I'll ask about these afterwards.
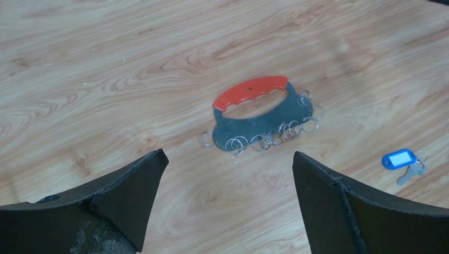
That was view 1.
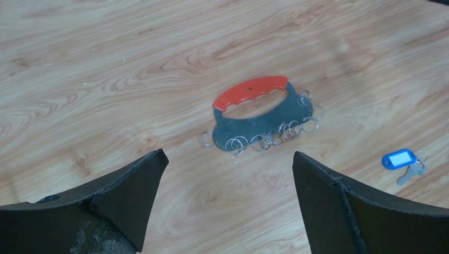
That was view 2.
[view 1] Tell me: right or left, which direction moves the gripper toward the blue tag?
right
